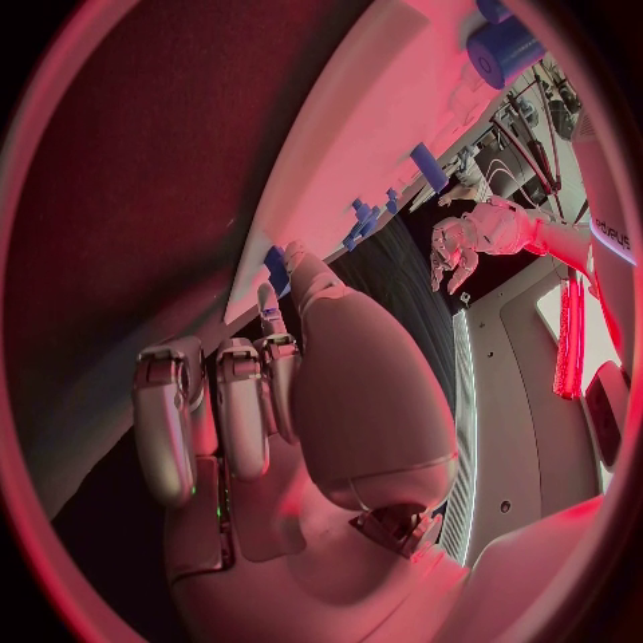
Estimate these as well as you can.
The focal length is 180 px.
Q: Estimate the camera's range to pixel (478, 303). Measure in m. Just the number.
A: 2.29
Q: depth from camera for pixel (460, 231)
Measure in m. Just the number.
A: 0.30
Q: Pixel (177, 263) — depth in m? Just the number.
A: 0.07
